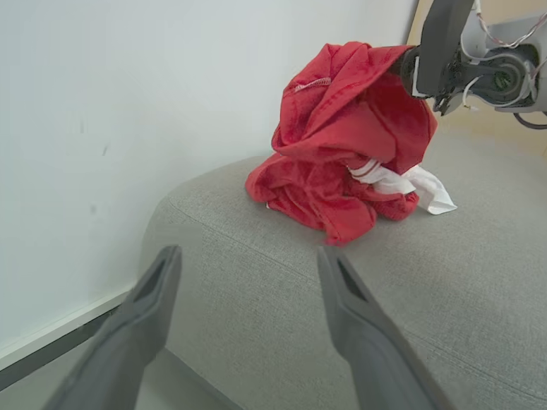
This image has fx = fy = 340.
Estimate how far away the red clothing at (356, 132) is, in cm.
33.1
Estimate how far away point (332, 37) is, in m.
0.90
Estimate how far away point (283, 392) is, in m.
0.39
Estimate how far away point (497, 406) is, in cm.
28.4
